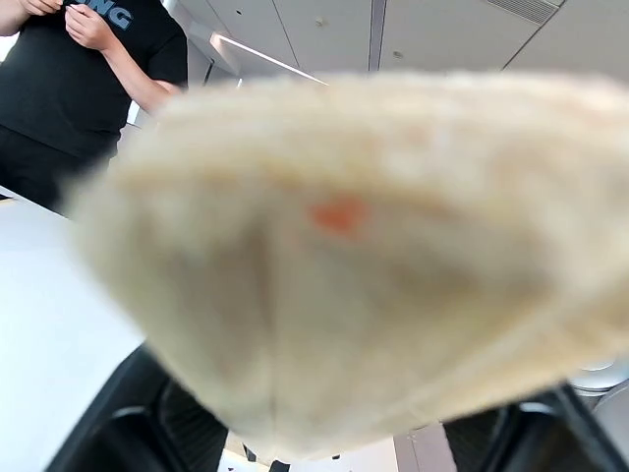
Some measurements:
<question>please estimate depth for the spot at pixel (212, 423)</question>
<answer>0.069 m</answer>
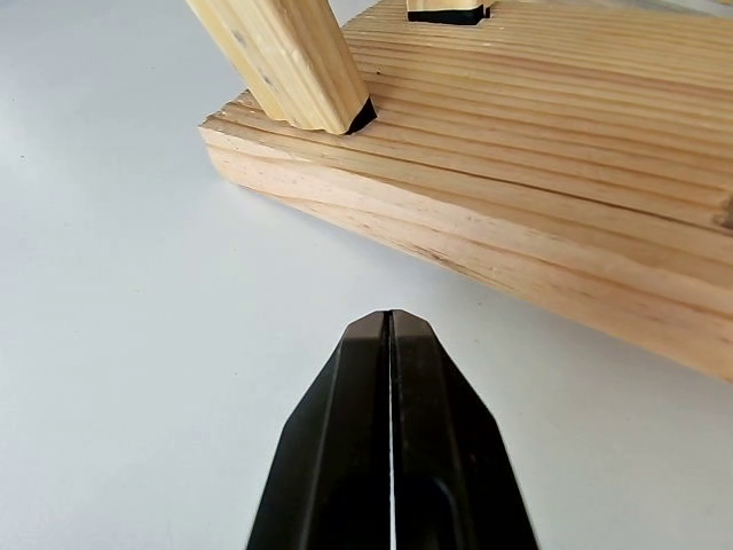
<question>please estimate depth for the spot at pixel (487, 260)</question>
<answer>0.105 m</answer>
